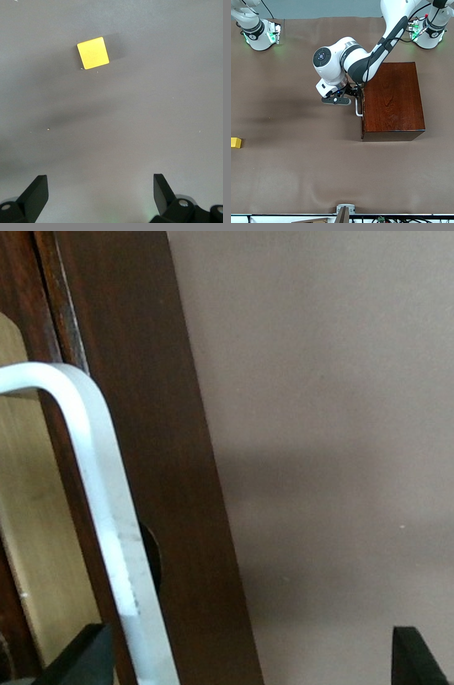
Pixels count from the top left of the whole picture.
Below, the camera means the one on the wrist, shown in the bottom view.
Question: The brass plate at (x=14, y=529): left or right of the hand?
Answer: left

